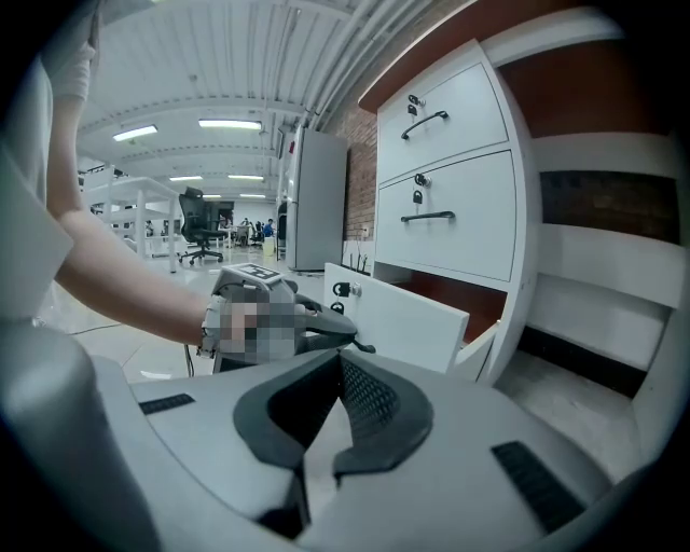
Seen from the camera, the point at (222,314) lies at a depth of thirteen centimetres.
The image puts the point at (409,184) at a depth of thirty centimetres.
From where the picture was taken, the point at (303,219) is about one hundred fifty-one centimetres away.
The estimated distance from the point at (222,314) to the point at (272,193) is five hundred thirty-seven centimetres.
In this image, the point at (272,193) is behind the point at (353,388) by roughly four hundred thirty-seven centimetres.
The distance from the camera to the point at (390,180) comes out to thirty-four centimetres.
The scene depth at the point at (421,216) is twenty-six centimetres.
